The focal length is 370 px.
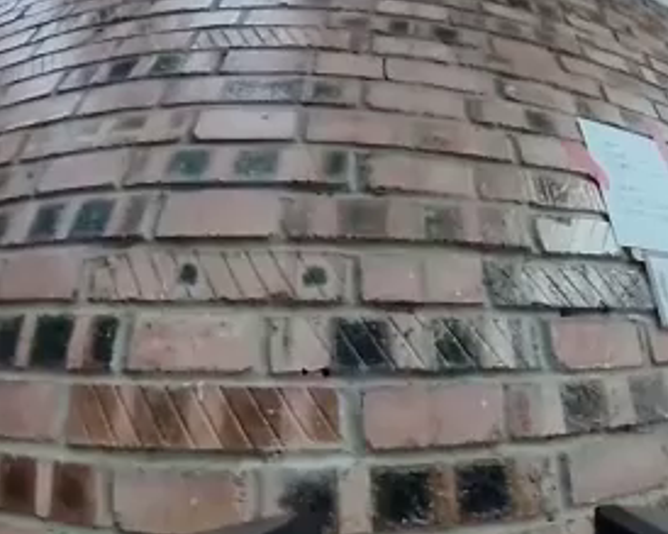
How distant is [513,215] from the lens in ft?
1.154

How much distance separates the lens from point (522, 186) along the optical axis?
0.372 m

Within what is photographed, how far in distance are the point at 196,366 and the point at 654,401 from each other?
1.376 ft

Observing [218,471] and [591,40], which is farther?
[591,40]

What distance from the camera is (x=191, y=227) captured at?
35.8 centimetres

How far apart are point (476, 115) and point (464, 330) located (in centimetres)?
28.2

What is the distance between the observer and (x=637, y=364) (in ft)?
0.878

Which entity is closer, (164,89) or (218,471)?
(218,471)

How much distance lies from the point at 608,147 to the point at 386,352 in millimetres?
416

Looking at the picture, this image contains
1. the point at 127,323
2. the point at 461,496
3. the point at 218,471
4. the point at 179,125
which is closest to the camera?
the point at 461,496

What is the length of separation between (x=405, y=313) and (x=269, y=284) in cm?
11.9

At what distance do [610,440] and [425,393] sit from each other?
0.587 feet

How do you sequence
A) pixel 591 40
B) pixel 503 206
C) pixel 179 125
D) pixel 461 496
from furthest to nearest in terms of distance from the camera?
pixel 591 40 → pixel 179 125 → pixel 503 206 → pixel 461 496

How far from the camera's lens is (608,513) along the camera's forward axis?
0.058 meters

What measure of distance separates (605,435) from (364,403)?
219 mm

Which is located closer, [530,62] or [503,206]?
[503,206]

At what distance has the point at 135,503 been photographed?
0.249 meters

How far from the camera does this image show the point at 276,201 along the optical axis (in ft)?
1.208

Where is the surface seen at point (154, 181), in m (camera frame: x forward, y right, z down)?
(0.388, -0.184, -0.088)

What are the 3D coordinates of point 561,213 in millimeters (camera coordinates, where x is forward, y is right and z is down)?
(357, 245, -68)

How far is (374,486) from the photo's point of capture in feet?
0.801

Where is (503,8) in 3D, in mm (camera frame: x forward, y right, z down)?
(570, 269, -485)

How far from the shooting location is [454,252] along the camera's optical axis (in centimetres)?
33.4
